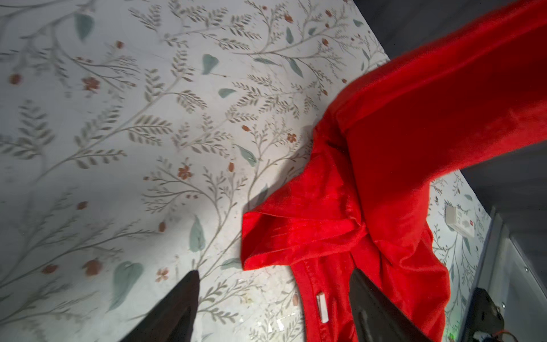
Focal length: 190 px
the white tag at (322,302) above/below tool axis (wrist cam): 12.7 cm down
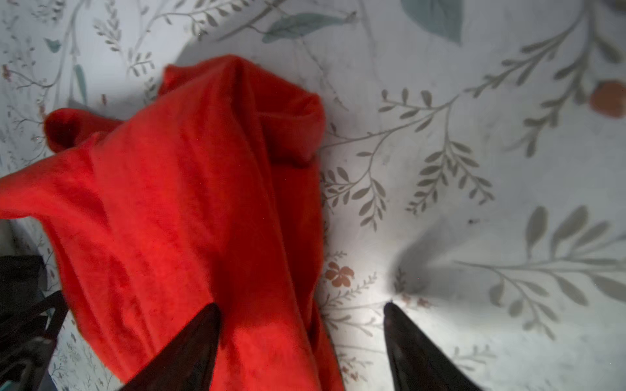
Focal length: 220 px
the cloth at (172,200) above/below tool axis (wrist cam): 4.2 cm up
